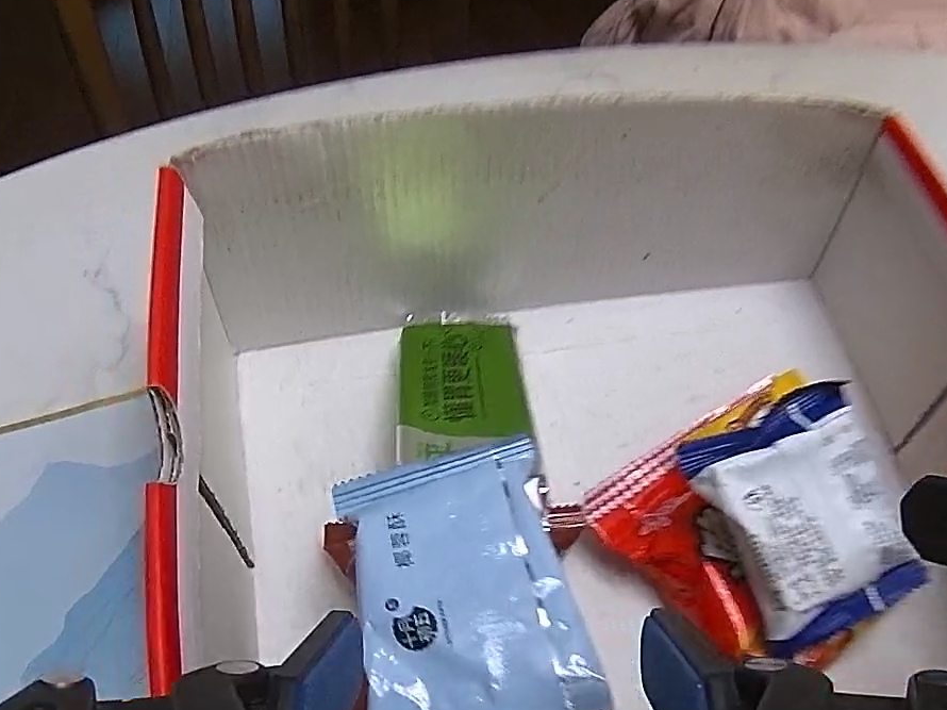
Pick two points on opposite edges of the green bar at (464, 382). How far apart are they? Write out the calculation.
Actual size ~ 4.6 cm
Endpoints: (397, 396), (520, 371)
Apparent size = sqrt((520 - 397)**2 + (396 - 371)**2) = 126 px
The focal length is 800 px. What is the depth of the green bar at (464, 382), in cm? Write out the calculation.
Depth = focal length * actual size / apparent size = 800 * 4.6 / 126 = 29.2 cm
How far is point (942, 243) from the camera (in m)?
0.27
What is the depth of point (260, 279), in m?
0.30
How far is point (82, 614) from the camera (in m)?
0.27
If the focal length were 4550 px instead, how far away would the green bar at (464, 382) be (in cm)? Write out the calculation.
Depth = focal length * actual size / apparent size = 4550 * 4.6 / 126 = 166.1 cm
